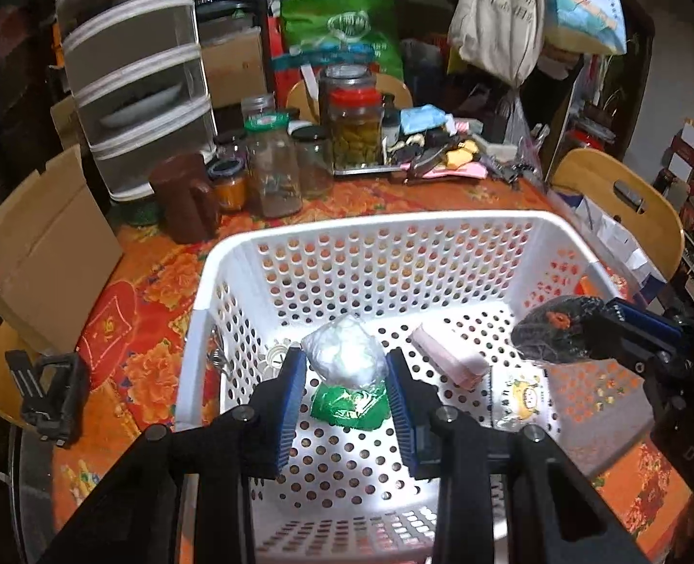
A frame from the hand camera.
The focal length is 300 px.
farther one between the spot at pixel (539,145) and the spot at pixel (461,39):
the spot at pixel (539,145)
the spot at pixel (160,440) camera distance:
2.5 inches
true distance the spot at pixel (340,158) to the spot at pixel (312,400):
15.2 inches
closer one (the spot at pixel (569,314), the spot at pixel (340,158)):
the spot at pixel (569,314)
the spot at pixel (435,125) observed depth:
19.0 inches
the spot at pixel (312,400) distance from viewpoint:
9.3 inches
